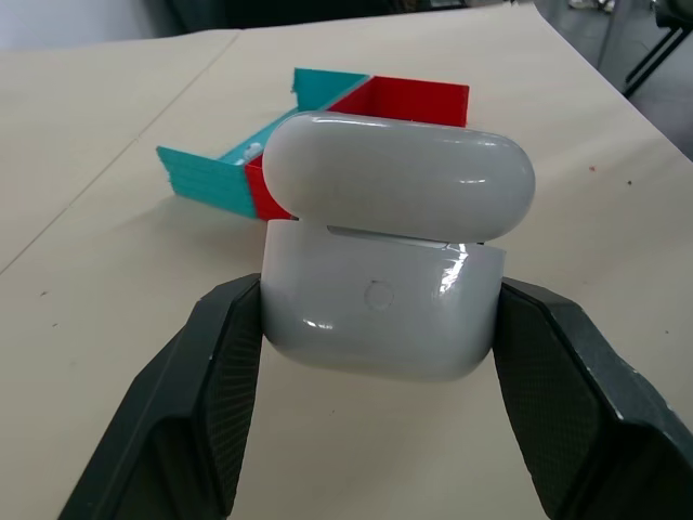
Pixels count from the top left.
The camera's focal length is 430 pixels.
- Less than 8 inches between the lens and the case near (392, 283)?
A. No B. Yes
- B
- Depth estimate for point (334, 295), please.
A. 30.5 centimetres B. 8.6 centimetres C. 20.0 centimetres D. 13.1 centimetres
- B
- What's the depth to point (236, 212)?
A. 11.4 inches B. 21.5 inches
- A
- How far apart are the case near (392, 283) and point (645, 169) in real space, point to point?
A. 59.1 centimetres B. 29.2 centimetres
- B
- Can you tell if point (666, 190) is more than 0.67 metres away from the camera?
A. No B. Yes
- A
